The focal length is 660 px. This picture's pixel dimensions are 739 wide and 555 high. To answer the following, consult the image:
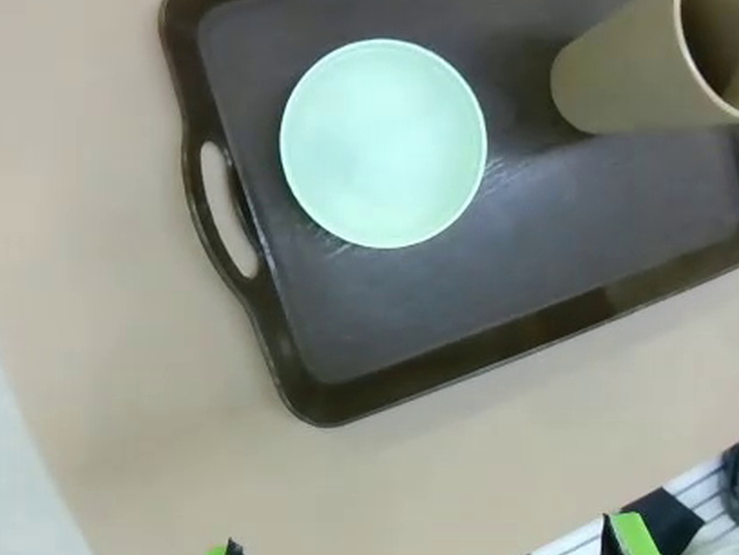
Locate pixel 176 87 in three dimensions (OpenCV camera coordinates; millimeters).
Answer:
(-116, -114, 372)

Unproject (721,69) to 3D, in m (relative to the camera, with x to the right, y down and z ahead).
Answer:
(0.207, -0.125, 0.338)

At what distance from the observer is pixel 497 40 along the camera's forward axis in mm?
421

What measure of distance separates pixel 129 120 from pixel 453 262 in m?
0.224

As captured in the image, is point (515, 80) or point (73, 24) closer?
point (73, 24)

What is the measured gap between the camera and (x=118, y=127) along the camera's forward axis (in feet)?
1.198

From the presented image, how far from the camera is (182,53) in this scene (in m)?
0.370

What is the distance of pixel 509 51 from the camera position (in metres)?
0.424

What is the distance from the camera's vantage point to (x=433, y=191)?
394mm

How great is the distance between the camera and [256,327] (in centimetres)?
40.0

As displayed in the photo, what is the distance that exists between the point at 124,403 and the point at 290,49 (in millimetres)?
241

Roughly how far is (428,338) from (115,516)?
23.9 cm

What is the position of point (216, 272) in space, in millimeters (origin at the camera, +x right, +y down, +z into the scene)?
(-93, -3, 391)

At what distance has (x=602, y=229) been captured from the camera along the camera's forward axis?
1.494 ft

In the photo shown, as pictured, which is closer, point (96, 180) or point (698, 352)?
point (96, 180)

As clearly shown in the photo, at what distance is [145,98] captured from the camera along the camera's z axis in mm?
367

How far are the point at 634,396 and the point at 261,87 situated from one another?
0.363 metres

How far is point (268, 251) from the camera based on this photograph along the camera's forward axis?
0.397 m

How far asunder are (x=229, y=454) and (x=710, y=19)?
1.303ft

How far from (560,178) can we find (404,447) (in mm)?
216
